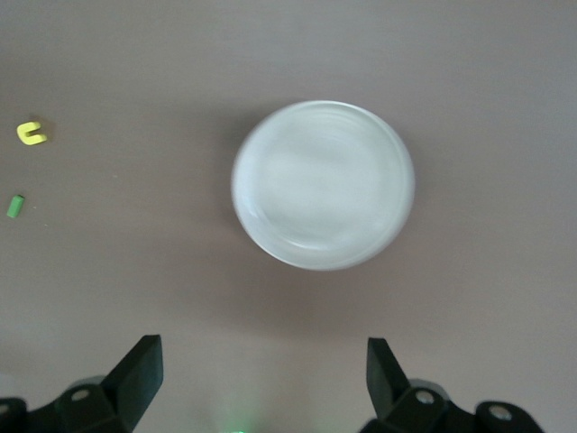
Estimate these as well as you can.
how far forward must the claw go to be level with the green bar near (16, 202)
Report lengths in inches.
Around 10.8 in.
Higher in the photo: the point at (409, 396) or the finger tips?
The finger tips.
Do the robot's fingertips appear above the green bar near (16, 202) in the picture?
No.
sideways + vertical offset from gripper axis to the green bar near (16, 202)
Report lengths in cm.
32.6 cm to the left, 4.8 cm up.
